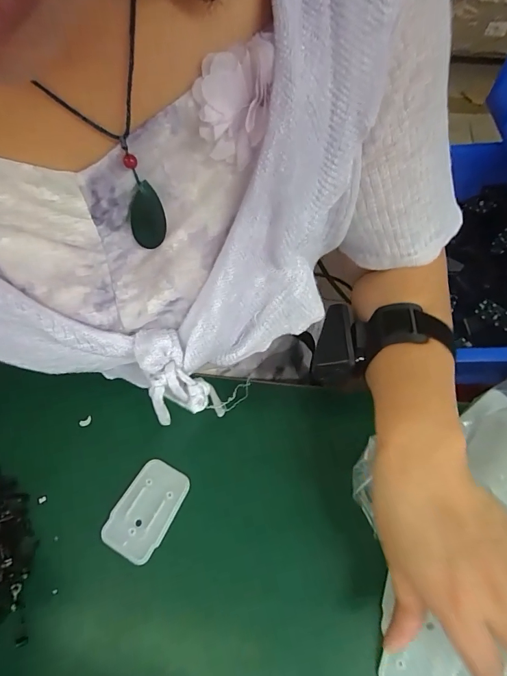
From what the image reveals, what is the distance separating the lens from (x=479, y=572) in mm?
199

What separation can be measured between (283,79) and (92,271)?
0.125 m

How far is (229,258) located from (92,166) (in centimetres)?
7.2

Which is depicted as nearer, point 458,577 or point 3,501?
point 458,577

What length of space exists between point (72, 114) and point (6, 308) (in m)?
0.097

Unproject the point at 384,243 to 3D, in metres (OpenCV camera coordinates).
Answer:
(0.096, -0.069, 0.279)

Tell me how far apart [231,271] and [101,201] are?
6.8cm

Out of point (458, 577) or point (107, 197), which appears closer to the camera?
point (107, 197)

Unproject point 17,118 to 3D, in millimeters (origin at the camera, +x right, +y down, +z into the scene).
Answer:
(-92, -85, 148)

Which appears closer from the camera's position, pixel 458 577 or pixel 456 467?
pixel 458 577

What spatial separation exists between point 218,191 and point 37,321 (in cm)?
11.3

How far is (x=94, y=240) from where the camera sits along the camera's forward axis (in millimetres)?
186

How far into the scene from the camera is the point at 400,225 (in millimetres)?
263

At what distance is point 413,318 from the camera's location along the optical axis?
0.273 meters

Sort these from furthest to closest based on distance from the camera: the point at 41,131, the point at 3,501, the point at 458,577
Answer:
the point at 3,501 → the point at 458,577 → the point at 41,131

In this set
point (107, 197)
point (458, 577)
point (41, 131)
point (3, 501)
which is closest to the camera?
point (41, 131)

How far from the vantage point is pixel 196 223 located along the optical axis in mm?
189

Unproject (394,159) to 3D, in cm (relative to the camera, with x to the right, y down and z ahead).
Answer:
(8.1, -10.3, 21.9)

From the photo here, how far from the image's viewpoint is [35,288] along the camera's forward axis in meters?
0.196

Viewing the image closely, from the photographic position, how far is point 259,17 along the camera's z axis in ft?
0.497

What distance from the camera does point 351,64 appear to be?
16.8 cm

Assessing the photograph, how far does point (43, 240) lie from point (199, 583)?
28.3cm

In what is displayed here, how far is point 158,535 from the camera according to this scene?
29.4cm
